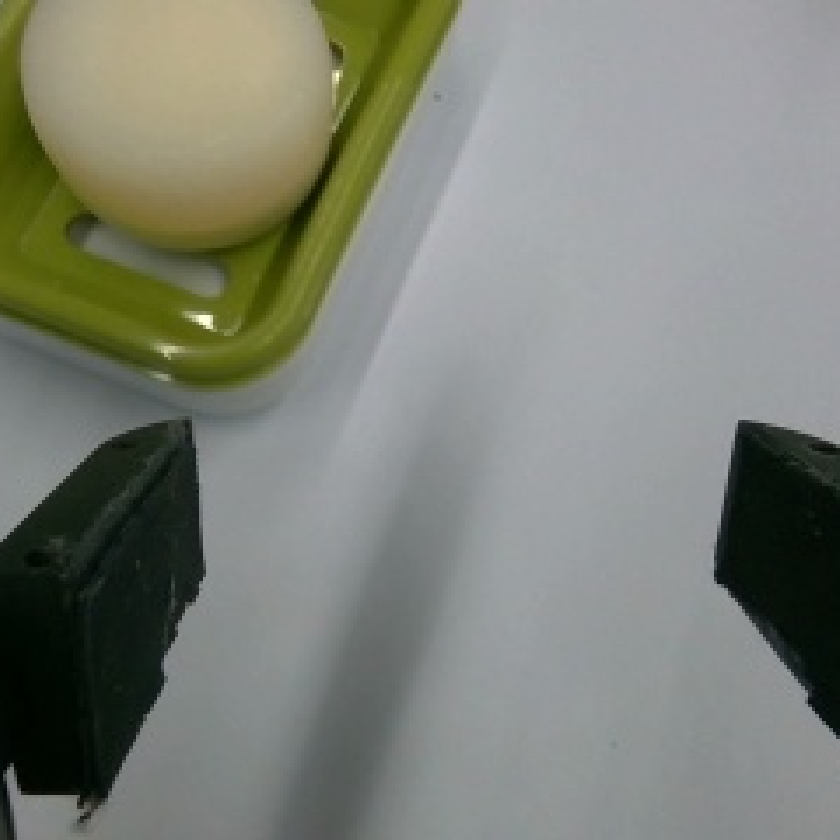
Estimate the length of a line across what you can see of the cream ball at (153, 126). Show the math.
Actual span ≈ 6.4 cm
Endpoints: (33, 126), (337, 126)
Span in pixels = 337 − 33 = 304 px
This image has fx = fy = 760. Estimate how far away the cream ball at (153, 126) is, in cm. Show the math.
Distance = focal length × actual span ÷ span in pixels = 760 × 6.4 ÷ 304 = 16.0 cm
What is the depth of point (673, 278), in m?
0.198
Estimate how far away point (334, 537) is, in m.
0.174
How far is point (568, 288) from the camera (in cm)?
19.5
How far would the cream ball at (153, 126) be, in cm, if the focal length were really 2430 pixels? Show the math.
Distance = focal length × actual span ÷ span in pixels = 2430 × 6.4 ÷ 304 = 51.2 cm
